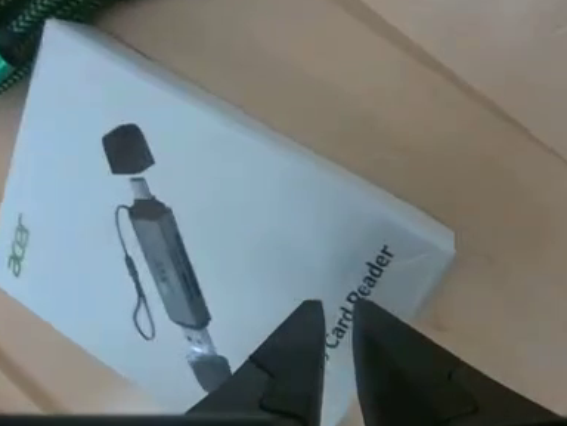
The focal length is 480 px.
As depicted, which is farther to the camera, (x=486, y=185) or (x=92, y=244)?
(x=92, y=244)

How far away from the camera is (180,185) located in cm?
12.5

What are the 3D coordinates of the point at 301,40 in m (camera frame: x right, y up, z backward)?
(0.005, 0.043, -0.122)

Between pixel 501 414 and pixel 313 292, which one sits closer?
pixel 501 414

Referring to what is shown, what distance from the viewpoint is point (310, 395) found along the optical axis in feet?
0.211

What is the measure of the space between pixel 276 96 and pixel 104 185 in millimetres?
53

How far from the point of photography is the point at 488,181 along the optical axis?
4.44 inches

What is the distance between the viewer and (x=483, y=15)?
0.351 ft

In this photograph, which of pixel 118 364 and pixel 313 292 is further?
pixel 118 364

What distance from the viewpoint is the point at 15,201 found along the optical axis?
14.4 cm

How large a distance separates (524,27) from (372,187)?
0.157 ft

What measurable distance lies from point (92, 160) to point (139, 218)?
2.0 cm

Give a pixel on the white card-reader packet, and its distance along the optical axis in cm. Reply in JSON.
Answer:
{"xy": [201, 247], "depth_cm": 12.6}

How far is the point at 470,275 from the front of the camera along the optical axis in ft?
0.387

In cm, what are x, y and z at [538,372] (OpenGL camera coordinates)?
(6.4, -4.0, -11.6)

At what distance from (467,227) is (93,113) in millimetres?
100

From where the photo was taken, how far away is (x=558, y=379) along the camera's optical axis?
0.115 meters

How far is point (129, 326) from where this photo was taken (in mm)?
140
